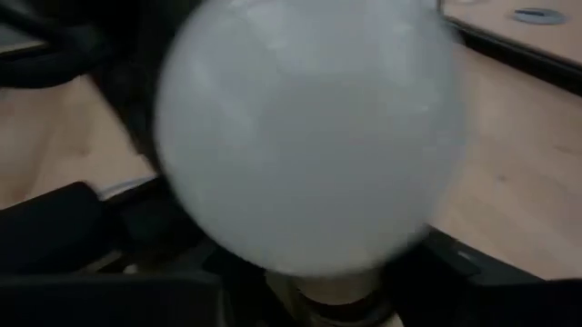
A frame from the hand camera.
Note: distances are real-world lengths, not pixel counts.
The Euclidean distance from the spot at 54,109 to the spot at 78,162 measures 12.7 centimeters.
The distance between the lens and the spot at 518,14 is 45.9 centimeters.
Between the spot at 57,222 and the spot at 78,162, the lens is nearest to the spot at 57,222.
